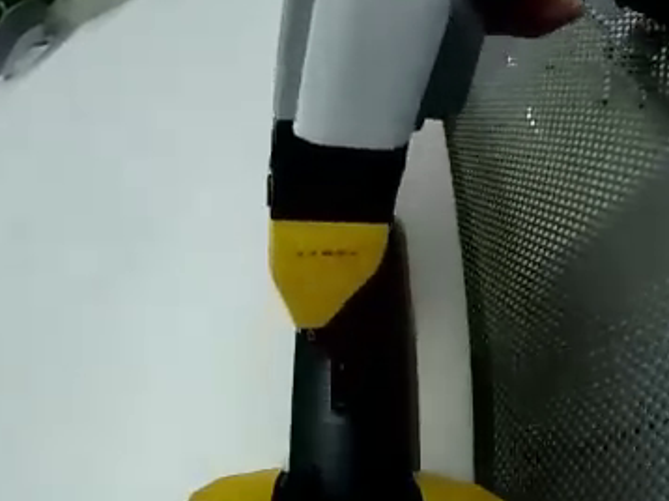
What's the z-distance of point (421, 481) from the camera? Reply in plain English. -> The depth is 8.8 cm.
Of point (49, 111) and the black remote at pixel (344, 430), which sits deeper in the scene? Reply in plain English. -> Point (49, 111) is the more distant one.
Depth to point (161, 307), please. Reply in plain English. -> Somewhere near 15.7 cm.
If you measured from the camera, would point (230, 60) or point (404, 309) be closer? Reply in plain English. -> Point (404, 309) sits closer.
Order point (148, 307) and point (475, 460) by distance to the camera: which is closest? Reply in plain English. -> Should be point (475, 460).
